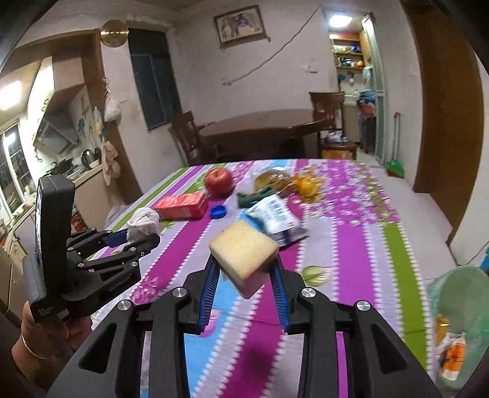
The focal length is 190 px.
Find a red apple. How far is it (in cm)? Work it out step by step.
Pixel: (218, 181)
Edges: (217, 167), (220, 198)
Size in pixels = sqrt((220 - 217)^2 + (198 - 167)^2) = 31 px
Physical size ≈ 8.3 cm
Depth = focal length * physical size / size in pixels = 190 * 8.3 / 31 = 50.9 cm
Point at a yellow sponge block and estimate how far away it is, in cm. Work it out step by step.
Pixel: (243, 251)
Edges: (224, 273), (271, 238)
Size in pixels = sqrt((271 - 224)^2 + (273 - 238)^2) = 59 px
Physical size ≈ 3.3 cm
Depth = focal length * physical size / size in pixels = 190 * 3.3 / 59 = 10.6 cm
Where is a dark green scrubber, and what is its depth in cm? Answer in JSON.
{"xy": [255, 196], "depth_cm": 41.6}
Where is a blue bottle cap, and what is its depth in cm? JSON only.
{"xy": [218, 211], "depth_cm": 43.3}
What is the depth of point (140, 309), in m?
0.066
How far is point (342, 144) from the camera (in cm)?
164.1
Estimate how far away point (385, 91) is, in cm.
147.1
